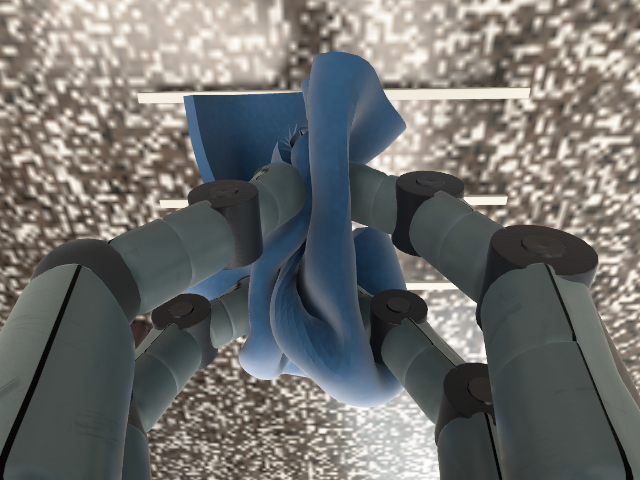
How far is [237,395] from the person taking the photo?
0.547m

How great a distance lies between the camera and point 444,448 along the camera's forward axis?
9.3cm

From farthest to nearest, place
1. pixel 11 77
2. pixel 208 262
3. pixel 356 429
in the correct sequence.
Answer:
pixel 356 429
pixel 11 77
pixel 208 262

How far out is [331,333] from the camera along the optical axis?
117 mm

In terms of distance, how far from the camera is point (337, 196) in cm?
11.0

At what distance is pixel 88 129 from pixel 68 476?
0.397m

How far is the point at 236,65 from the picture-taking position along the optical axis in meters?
0.358

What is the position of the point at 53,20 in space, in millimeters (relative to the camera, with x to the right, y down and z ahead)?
(-201, -166, 343)

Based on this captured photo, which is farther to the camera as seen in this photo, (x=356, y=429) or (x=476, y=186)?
(x=356, y=429)

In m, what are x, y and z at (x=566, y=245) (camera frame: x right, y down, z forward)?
(0.044, 0.001, 0.080)

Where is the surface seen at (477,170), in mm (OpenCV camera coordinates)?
(139, -61, 401)

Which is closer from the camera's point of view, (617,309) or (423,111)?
(423,111)

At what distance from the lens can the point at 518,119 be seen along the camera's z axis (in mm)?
378

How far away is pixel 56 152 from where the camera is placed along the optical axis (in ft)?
1.296

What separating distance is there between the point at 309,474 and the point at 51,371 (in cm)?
64.7

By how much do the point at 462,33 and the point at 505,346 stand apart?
1.114ft

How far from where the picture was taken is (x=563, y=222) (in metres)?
0.426

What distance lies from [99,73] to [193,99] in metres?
0.271

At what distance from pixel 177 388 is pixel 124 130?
32.7 centimetres

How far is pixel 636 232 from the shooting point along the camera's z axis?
0.431 metres

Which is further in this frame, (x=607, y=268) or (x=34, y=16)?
(x=607, y=268)

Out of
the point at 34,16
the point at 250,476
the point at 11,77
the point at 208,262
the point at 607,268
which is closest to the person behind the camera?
the point at 208,262

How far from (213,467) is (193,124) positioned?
594 millimetres
